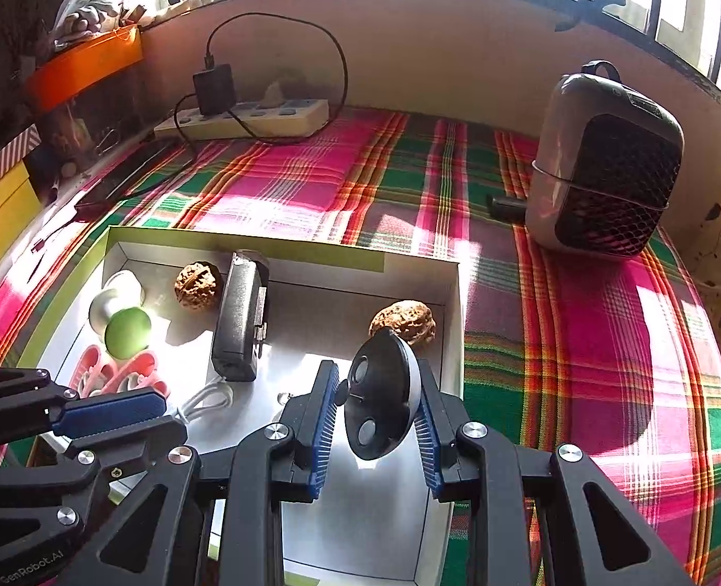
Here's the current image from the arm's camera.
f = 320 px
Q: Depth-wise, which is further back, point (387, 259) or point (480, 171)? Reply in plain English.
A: Of the pair point (387, 259) and point (480, 171), the one farther out is point (480, 171).
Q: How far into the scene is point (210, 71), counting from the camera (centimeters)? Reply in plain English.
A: From the lens, point (210, 71) is about 29.8 centimeters away.
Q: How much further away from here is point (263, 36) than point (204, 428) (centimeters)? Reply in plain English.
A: Taking point (204, 428) as the reference, point (263, 36) is farther away by 20.4 centimeters.
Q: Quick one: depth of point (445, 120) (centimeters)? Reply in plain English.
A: The depth of point (445, 120) is 37.0 centimeters.
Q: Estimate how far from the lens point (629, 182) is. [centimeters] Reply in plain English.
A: The distance from the camera to point (629, 182) is 14.1 centimeters.
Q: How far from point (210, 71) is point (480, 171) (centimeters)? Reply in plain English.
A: Point (480, 171) and point (210, 71) are 34.7 centimeters apart.
